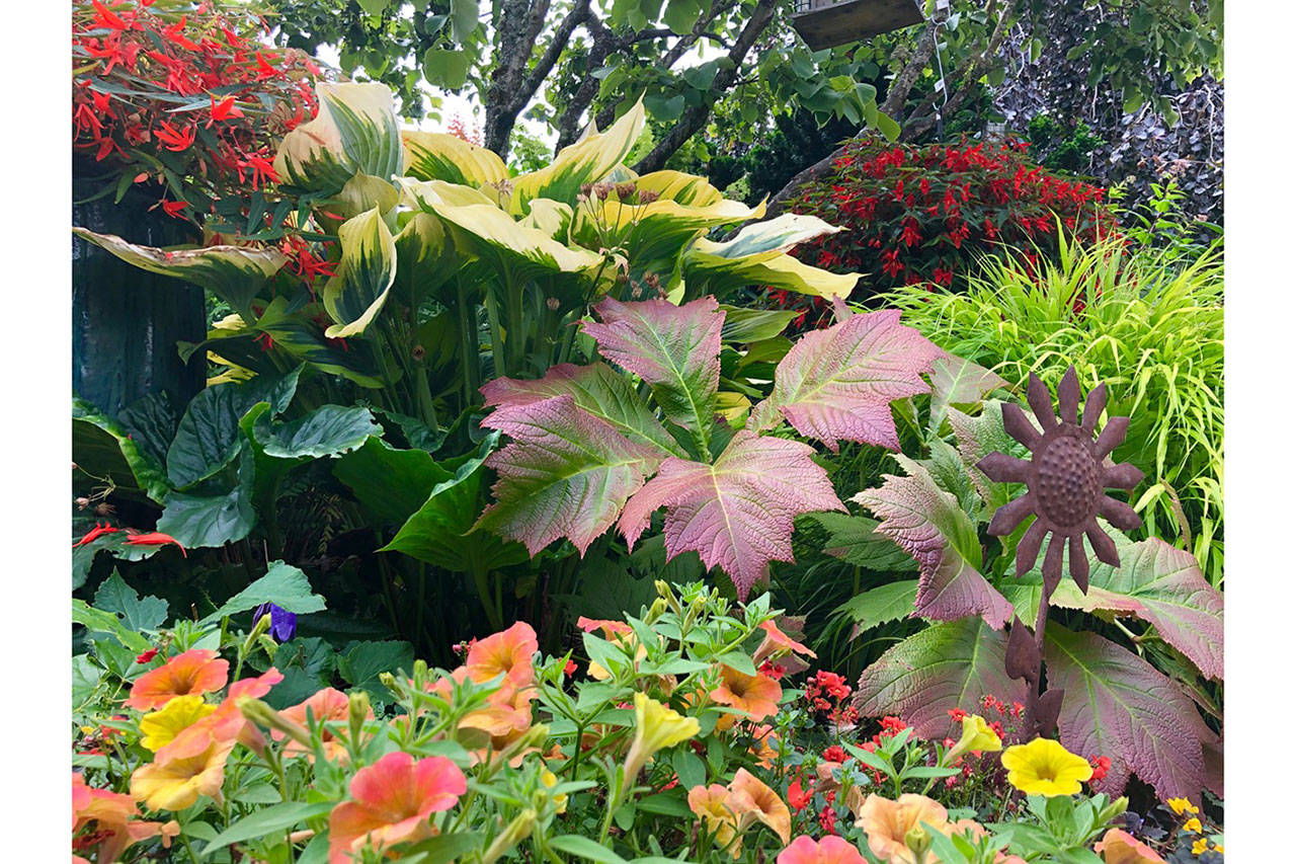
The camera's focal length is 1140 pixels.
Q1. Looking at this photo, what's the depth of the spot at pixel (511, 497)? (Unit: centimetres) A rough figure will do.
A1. About 160 centimetres

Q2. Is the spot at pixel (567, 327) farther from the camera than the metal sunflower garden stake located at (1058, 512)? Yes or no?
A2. Yes

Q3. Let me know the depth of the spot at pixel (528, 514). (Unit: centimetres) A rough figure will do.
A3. About 160 centimetres

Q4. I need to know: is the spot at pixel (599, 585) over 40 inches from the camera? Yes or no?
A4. Yes

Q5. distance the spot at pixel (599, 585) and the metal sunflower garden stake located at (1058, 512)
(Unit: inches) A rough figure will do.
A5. About 28 inches

